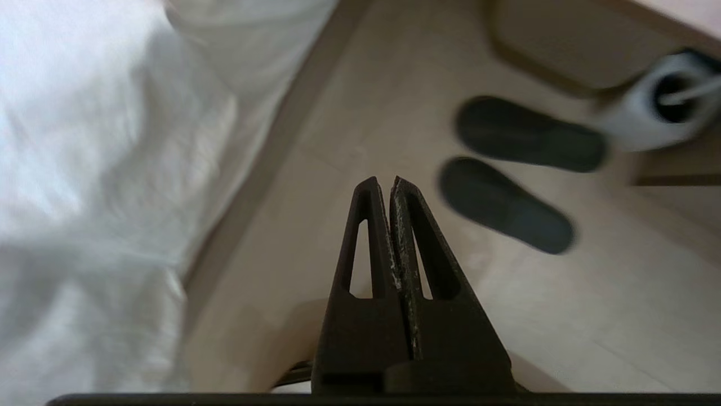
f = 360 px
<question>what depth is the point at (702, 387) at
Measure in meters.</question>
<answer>Somewhere near 0.724 meters.</answer>
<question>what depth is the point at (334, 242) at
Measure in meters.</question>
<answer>Somewhere near 0.814 meters.</answer>
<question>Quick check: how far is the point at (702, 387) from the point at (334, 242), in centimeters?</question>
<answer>approx 79.4 centimeters</answer>
